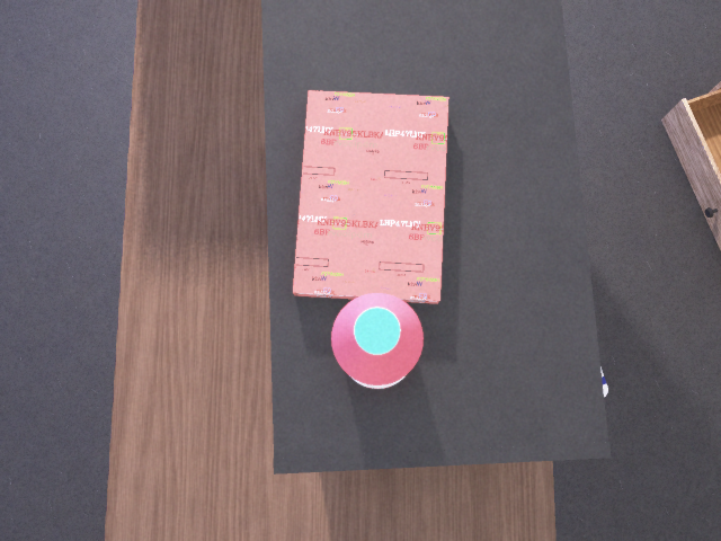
If you measured straight from the bottle seen at column 376, row 339 to the book seen at column 372, row 196 with a ruler, what would you get (millimetres)? Just the number.
Answer: 231
Give me the depth of the surface at column 392, row 404. [millimetres] Just the number.
Answer: 664
Can you measure the surface at column 68, row 184 to the surface at column 593, row 372 (millimetres)? Just the number.
Answer: 1843
Estimate depth: the book seen at column 372, row 196. [millimetres] Just the number.
Answer: 678
In terms of distance to the camera, which is greater: the surface at column 329, row 304 or the bottle seen at column 376, row 339?
Answer: surface at column 329, row 304
In this picture, how far from the camera is the surface at column 87, row 62 (millimetres)? Just the number.
Answer: 2200
